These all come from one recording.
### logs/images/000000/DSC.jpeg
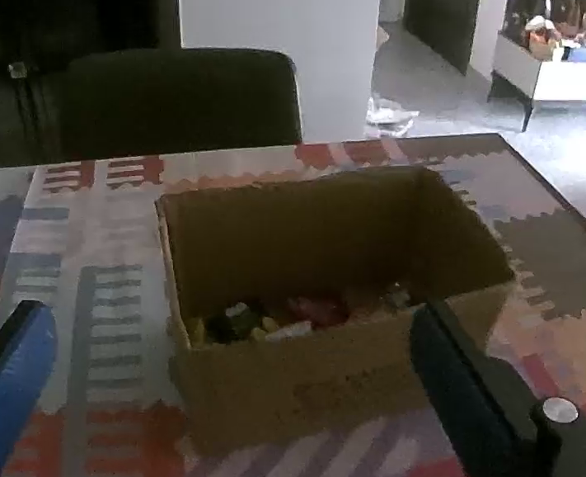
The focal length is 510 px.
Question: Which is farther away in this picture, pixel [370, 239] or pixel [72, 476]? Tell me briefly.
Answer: Pixel [370, 239], I'd say.

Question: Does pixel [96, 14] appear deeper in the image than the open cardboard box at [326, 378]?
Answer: Yep

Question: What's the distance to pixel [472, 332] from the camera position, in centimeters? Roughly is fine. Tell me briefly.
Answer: Roughly 35 cm.

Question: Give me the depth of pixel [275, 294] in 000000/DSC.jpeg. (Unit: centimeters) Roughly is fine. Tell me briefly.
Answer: 48 cm, roughly.

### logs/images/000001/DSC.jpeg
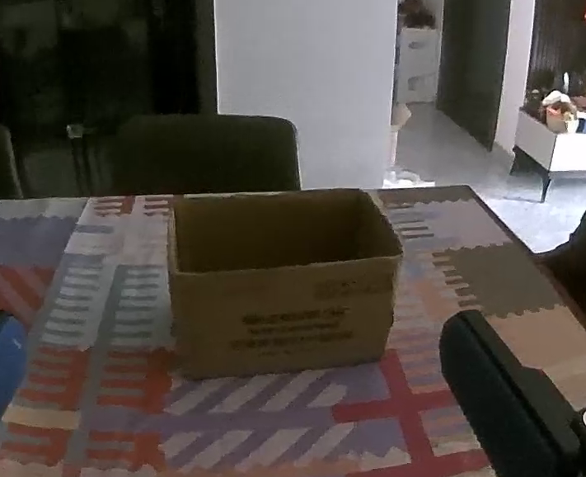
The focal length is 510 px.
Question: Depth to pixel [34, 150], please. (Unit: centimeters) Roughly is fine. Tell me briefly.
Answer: I'd say 170 cm.

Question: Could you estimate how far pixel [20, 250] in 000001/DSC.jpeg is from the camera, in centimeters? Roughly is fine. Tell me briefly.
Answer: Roughly 73 cm from the viewpoint.

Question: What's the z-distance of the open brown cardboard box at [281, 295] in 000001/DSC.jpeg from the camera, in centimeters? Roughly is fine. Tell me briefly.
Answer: It's 49 cm away.

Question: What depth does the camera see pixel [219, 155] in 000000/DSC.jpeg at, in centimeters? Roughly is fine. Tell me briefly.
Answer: Approximately 70 cm.

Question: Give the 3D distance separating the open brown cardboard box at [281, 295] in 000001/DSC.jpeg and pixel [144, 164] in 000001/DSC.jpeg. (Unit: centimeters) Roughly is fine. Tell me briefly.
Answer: Looks like 58 cm.

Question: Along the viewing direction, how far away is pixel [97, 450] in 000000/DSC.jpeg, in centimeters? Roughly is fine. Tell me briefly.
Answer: Estimated at 37 cm.

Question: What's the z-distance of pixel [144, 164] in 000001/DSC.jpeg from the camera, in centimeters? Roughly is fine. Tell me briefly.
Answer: Roughly 96 cm.

